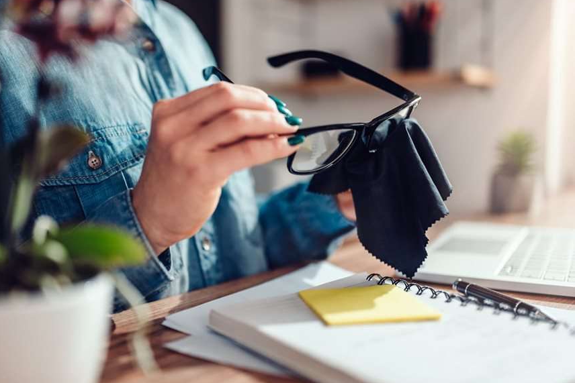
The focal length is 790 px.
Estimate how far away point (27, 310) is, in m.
0.36
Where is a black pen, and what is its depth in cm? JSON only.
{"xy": [498, 298], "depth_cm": 52.1}
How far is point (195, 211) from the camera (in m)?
0.52
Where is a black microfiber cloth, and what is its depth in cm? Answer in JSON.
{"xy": [392, 192], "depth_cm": 56.0}
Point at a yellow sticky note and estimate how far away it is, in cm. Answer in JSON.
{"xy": [367, 306], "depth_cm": 48.6}
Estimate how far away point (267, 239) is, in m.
0.77
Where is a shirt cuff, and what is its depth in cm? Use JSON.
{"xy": [131, 224], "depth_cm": 51.9}
